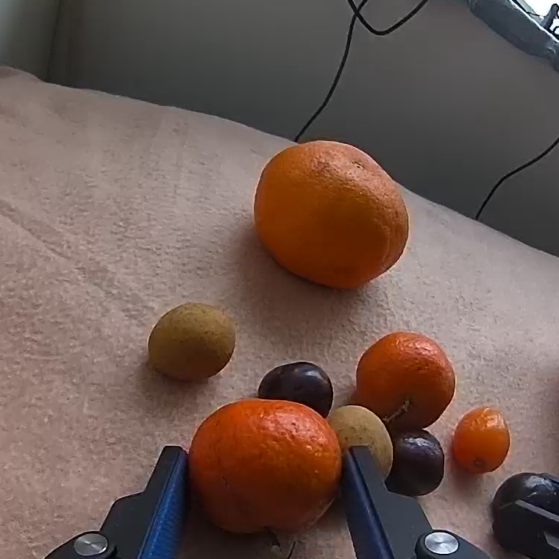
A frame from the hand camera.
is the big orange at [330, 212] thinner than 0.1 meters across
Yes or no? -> Yes
